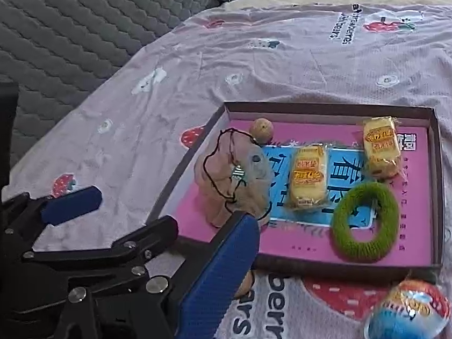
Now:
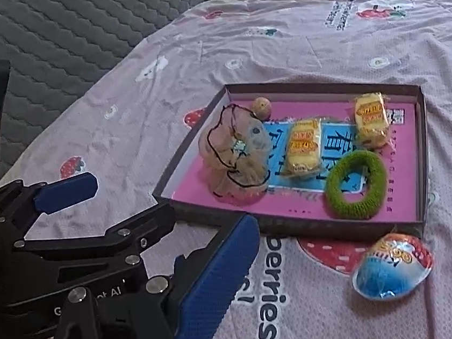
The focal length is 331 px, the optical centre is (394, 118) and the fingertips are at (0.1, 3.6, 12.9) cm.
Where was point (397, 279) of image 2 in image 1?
[413, 333]
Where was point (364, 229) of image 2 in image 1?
[374, 272]
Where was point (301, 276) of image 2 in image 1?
[306, 322]
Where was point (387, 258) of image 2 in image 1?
[403, 311]
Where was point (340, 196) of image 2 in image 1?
[348, 234]
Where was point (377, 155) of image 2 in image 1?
[388, 187]
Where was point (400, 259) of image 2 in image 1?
[417, 312]
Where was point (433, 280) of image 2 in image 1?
[450, 328]
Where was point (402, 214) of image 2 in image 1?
[416, 255]
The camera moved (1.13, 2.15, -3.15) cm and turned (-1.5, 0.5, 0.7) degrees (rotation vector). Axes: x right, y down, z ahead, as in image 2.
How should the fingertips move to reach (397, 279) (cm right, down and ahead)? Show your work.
Same point in image 1: (413, 333)
Lens distortion: too large to triangulate
Depth ≈ 22.5 cm
Right of the camera ≈ 0.2 cm
Down from the camera ≈ 11.9 cm
Offset = (right, down, depth) - fingertips = (0.2, 11.9, 22.5) - (0.1, 3.6, 12.9) = (0.1, 8.3, 9.6) cm
Between the fingers? no
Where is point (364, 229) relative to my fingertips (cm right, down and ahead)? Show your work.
Same point in image 1: (374, 272)
Lens distortion: too large to triangulate
Depth ≈ 29.0 cm
Right of the camera ≈ -2.8 cm
Down from the camera ≈ 10.2 cm
Offset = (right, down, depth) - fingertips = (-2.8, 10.2, 29.0) - (0.1, 3.6, 12.9) = (-2.9, 6.6, 16.1) cm
Between the fingers? no
